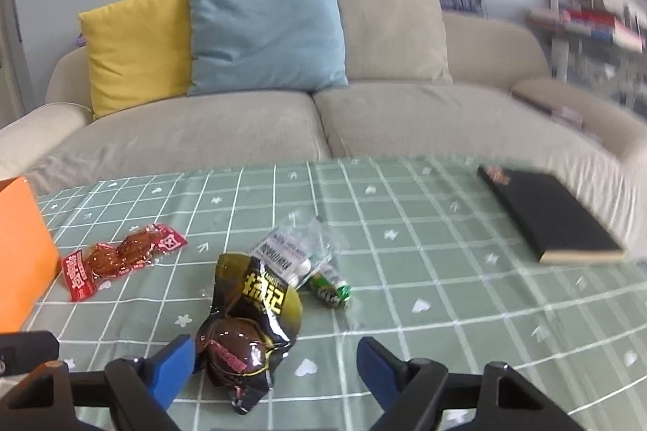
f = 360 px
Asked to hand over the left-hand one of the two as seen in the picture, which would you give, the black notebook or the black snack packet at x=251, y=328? the black snack packet
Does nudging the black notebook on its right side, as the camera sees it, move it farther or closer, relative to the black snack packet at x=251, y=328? closer
